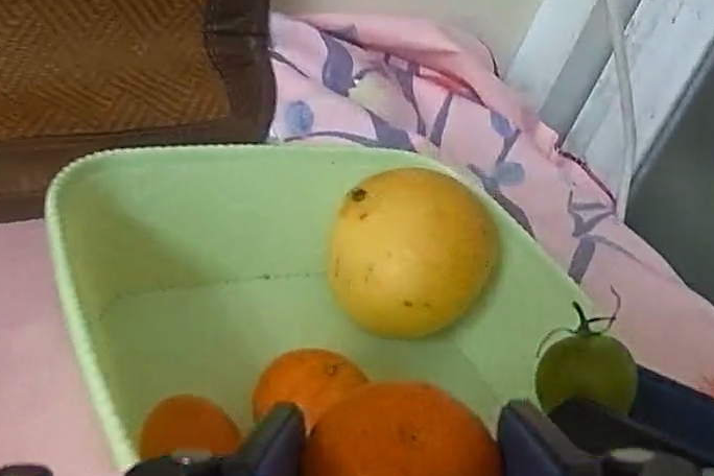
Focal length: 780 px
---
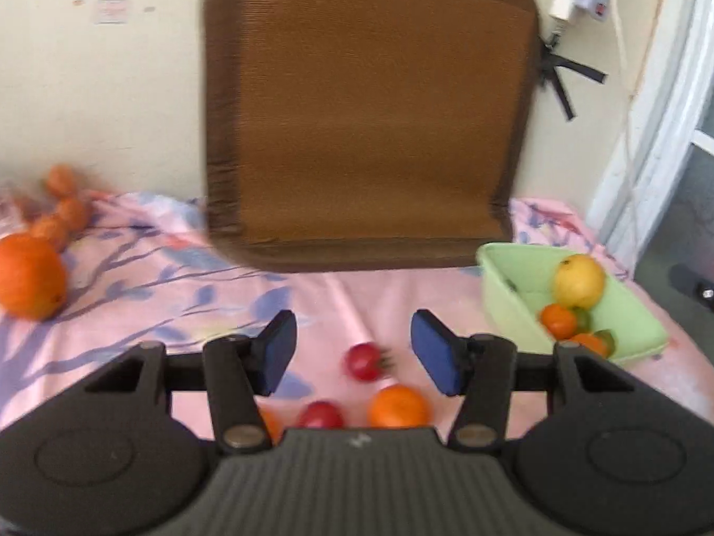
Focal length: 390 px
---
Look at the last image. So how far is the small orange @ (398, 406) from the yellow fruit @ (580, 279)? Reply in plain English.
Taking depth into account, the small orange @ (398, 406) and the yellow fruit @ (580, 279) are 25.2cm apart.
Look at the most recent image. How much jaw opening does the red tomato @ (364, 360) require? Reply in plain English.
The span of the red tomato @ (364, 360) from edge to edge is 3.1cm.
